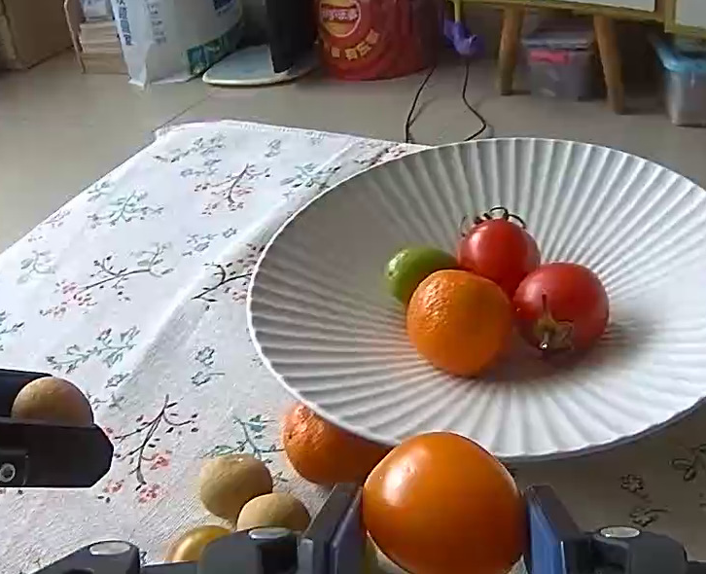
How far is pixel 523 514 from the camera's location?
0.414 ft

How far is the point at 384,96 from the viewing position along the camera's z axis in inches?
53.32

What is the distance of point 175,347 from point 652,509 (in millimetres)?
227

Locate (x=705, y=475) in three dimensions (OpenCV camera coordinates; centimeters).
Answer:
(13.0, 6.9, 23.9)

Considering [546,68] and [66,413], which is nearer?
[66,413]

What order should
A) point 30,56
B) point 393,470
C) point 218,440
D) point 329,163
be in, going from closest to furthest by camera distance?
point 393,470, point 218,440, point 329,163, point 30,56

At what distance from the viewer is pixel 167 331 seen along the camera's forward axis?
35.2 centimetres

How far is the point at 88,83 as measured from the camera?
1.798 metres

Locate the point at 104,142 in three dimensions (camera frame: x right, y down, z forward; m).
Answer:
(-0.530, -0.307, 1.455)

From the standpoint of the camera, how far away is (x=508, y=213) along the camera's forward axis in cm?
32.2

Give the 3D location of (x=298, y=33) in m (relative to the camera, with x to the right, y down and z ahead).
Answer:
(-0.124, -0.532, 1.460)

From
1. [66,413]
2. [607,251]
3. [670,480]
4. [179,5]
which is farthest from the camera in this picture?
[179,5]

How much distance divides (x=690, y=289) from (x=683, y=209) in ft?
0.165

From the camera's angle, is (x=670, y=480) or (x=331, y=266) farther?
(x=331, y=266)

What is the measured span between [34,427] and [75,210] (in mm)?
341

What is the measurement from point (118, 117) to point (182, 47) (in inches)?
8.68

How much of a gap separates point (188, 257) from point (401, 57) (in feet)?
3.636

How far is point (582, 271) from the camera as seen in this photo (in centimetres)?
27.7

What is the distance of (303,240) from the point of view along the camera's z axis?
33.2 cm

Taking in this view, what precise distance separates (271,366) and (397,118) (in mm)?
1082

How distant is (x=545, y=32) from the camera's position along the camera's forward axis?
1213 millimetres

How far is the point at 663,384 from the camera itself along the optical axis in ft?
0.761
